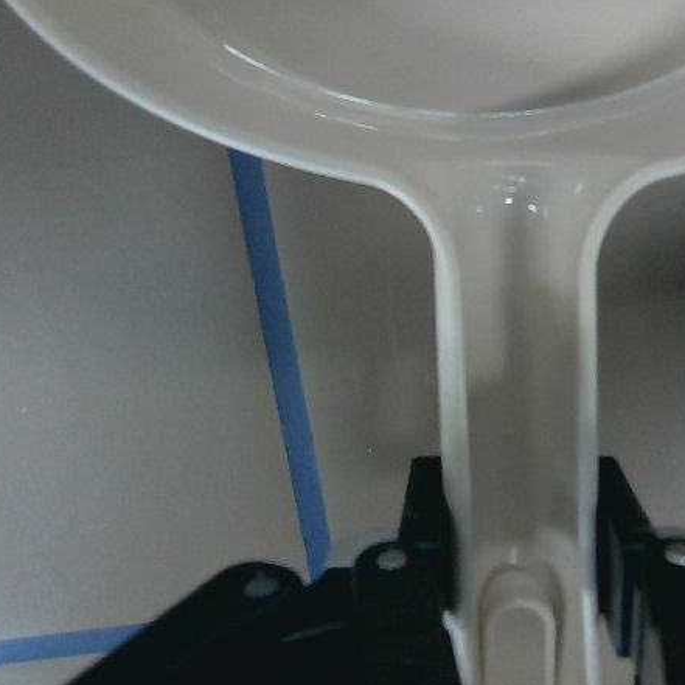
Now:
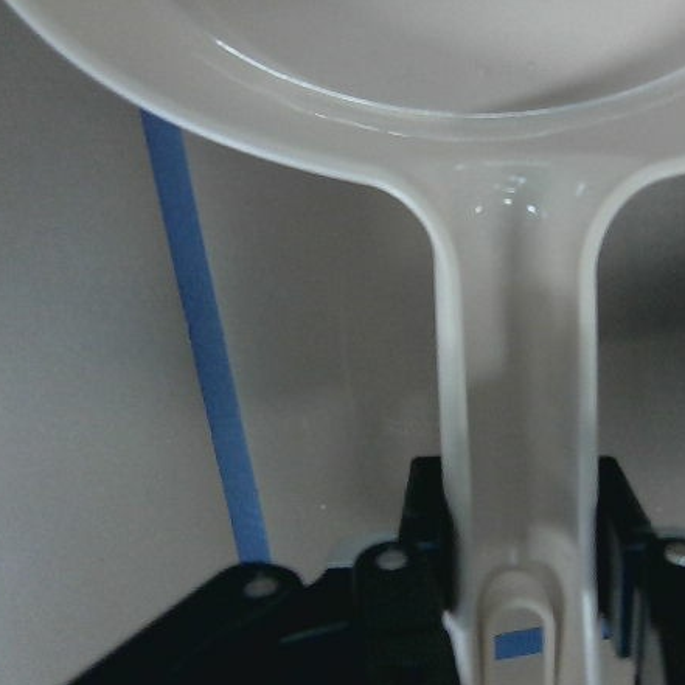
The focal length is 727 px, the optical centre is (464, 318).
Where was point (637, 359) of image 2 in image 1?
[654, 323]
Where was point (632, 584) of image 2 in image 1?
on the gripper
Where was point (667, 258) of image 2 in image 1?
[682, 230]
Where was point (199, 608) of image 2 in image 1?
on the gripper
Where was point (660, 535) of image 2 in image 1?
on the gripper
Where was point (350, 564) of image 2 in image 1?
on the gripper
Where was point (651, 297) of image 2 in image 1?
[667, 266]
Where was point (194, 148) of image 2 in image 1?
hidden
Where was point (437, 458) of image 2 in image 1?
on the gripper
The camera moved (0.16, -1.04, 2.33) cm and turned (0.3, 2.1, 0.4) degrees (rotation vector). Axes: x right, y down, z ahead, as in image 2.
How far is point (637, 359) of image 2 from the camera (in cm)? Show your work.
In image 1: (654, 323)
Lens distortion: small
Corrected for the turn = (654, 323) rotated by (-0.3, -2.1, -0.4) degrees = (626, 326)
Shift in y = 326 - 359 = -33 px
Pixels from centre = 326 - 318 = 8 px
Depth = (focal length × move down - pixels from centre × move ahead) / shift = (727 × (-1.04) - 8 × 2.33) / (-33) = (-756.08 - 18.64) / (-33) = -774.72 / (-33) = 23.5 cm
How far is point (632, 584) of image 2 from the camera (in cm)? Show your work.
In image 1: it moves with the camera, so can't triangulate
Depth by eye ≈ 11.7 cm
